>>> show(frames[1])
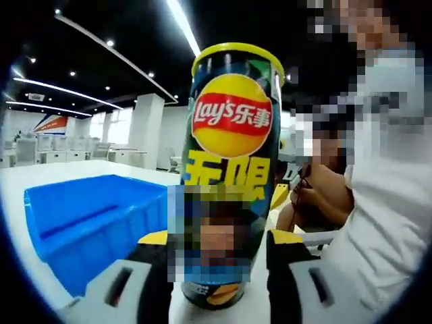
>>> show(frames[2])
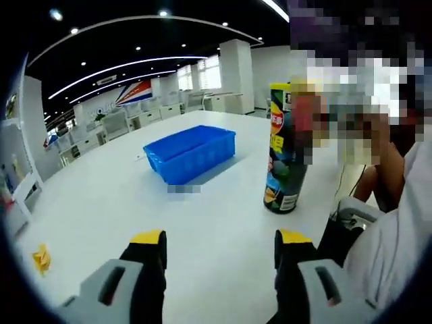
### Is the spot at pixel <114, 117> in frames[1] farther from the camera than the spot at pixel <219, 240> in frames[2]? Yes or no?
Yes

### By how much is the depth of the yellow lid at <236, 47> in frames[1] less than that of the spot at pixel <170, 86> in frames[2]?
5.75 meters

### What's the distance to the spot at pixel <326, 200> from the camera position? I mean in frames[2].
Approx. 0.23 meters

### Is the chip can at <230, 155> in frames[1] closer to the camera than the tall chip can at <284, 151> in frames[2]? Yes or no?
Yes

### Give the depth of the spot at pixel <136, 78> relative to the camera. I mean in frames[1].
Approx. 2.94 meters

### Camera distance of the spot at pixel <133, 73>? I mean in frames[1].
Approx. 2.66 meters

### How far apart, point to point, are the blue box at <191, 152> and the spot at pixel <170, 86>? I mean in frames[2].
Approx. 7.02 meters

